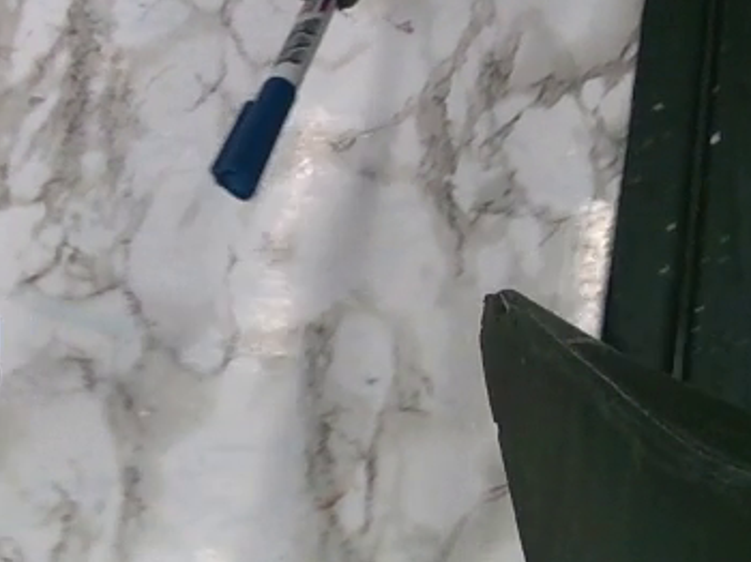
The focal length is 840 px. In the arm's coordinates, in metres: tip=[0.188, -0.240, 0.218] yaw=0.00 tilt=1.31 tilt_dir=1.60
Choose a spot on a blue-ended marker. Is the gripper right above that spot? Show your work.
Blue-ended marker: pixel (239, 166)
Where the gripper would land: (310, 468)
Offset right in the image ≈ -0.008 m
Offset up in the image ≈ 0.056 m
Image right, in the arm's axes = (cos(yaw), sin(yaw)) = (cos(0.00), sin(0.00)) = (1.000, 0.000)
Image up, in the arm's axes = (-sin(yaw), cos(yaw)) = (0.000, 1.000)
Move = offset right × image right + offset up × image up = -0.008 × (1.000, 0.000) + 0.056 × (0.000, 1.000) = (-0.008, 0.056) m
Goal = tip + move = (0.188, -0.240) + (-0.008, 0.056) = (0.180, -0.184) m
Distance to move = √((-0.008)² + 0.056²) = 0.057 m
Lined up (within 0.02 m)? 0.057 ≥ 0.02, so no
